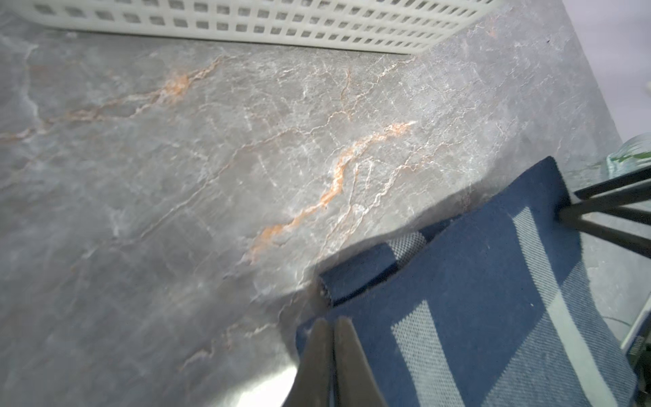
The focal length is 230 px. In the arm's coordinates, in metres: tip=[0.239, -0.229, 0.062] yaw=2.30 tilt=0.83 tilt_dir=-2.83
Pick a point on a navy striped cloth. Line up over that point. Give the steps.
Navy striped cloth: pixel (482, 327)
Spot straight below the gripper: (295, 311)
Gap right in the picture ≈ 0.132 m
Gap up in the picture ≈ -0.016 m
Picture right, in the arm's axes = (cos(yaw), sin(yaw)) = (cos(2.30), sin(2.30)) = (-0.666, 0.746)
Picture up, in the arm's axes = (-sin(yaw), cos(yaw)) = (-0.746, -0.666)
Move = gap right · picture right + gap up · picture up = 0.132 · (-0.666, 0.746) + (-0.016) · (-0.746, -0.666) = (-0.076, 0.109) m
New position = tip + move = (0.239, -0.229) + (-0.076, 0.109) = (0.163, -0.120) m
Distance to move = √((-0.076)² + 0.109²) = 0.133 m
Lined up to begin with (within 0.02 m)? 0.133 ≥ 0.02, so no
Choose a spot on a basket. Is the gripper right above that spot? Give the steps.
Basket: pixel (385, 26)
Spot straight below the gripper: (295, 311)
Gap right in the picture ≈ 0.048 m
Gap up in the picture ≈ 0.180 m
Picture right, in the arm's axes = (cos(yaw), sin(yaw)) = (cos(2.30), sin(2.30)) = (-0.666, 0.746)
Picture up, in the arm's axes = (-sin(yaw), cos(yaw)) = (-0.746, -0.666)
Move = gap right · picture right + gap up · picture up = 0.048 · (-0.666, 0.746) + 0.180 · (-0.746, -0.666) = (-0.166, -0.084) m
New position = tip + move = (0.239, -0.229) + (-0.166, -0.084) = (0.073, -0.313) m
Distance to move = √((-0.166)² + (-0.084)²) = 0.186 m
Lined up (within 0.02 m)? 0.186 ≥ 0.02, so no
